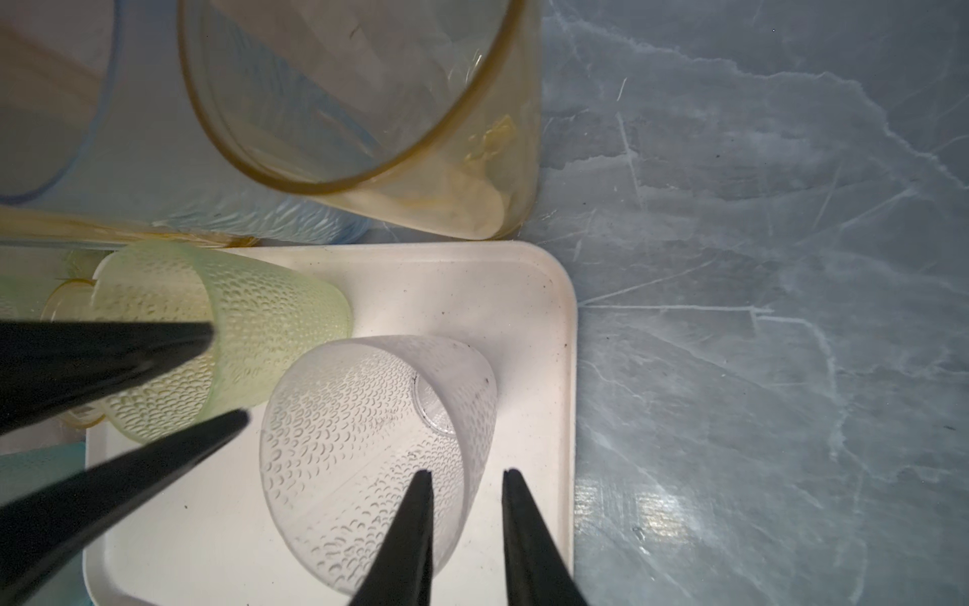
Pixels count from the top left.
Taken left-right from the claw, the tall dimpled green tumbler is located 8.7 centimeters left.
The straight-line distance between the gripper tips and the tray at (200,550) is 29.3 centimeters.
In the pointing direction, the distance still to close between the jaws and the tall dimpled green tumbler is 7.1 centimeters.
